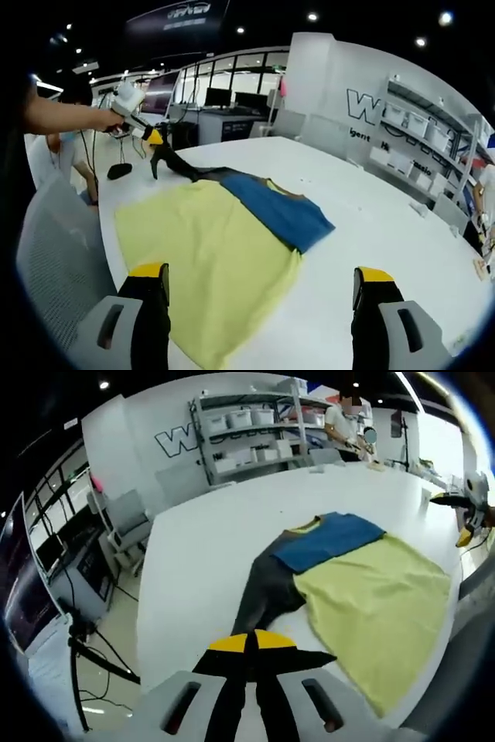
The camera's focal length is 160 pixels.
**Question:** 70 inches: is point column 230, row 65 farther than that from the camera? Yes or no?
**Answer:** Yes

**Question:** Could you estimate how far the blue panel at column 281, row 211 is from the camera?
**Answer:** 15 inches

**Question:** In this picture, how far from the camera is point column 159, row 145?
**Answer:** 15 inches

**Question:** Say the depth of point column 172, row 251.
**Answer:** 9 inches

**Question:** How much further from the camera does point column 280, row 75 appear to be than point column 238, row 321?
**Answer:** 81 inches

